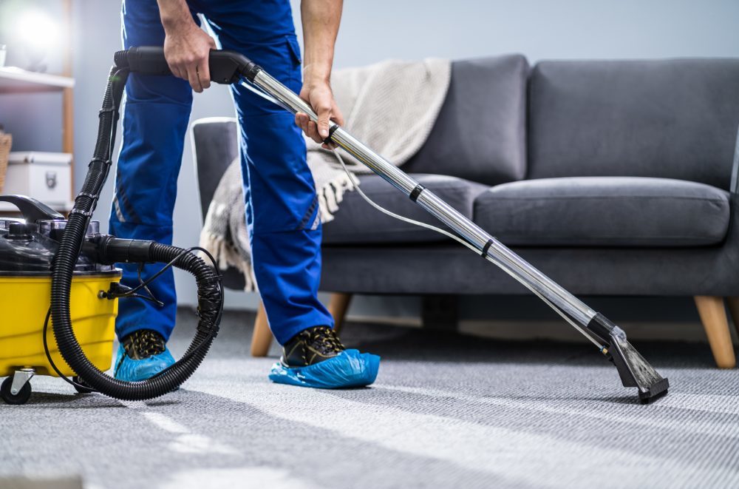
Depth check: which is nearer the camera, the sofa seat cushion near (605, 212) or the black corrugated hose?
black corrugated hose
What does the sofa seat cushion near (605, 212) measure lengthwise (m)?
0.75
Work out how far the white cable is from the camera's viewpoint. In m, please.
2.97
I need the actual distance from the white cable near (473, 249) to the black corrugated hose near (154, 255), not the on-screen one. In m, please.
0.77
